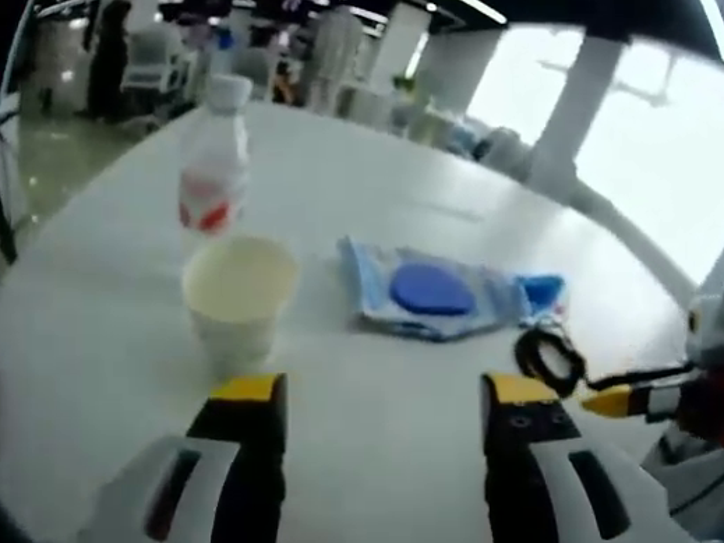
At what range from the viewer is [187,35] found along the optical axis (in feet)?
6.580

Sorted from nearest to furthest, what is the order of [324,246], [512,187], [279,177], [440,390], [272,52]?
[440,390], [324,246], [279,177], [512,187], [272,52]

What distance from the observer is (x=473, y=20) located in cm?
339.1

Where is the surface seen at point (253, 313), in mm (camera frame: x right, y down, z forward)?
(-57, 22, 147)

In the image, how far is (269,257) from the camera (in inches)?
7.13

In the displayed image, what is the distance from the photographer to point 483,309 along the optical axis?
0.336m

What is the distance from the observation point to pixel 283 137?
24.19 inches

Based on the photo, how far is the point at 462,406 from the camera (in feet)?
0.747

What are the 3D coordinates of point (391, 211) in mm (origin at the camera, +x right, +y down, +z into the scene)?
(48, -99, 484)

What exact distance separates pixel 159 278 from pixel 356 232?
0.252 meters

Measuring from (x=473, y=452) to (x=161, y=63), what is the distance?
9.530 ft

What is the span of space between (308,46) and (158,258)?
262.6cm

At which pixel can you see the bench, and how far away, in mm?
[381, 345], 258 mm

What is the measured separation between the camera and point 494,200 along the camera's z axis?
0.794 metres

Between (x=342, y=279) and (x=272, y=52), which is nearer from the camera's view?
(x=342, y=279)

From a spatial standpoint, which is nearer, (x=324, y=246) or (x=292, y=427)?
(x=292, y=427)

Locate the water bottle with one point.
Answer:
(214,169)

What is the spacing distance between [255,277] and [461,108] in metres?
4.802

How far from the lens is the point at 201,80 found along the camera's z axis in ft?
8.060
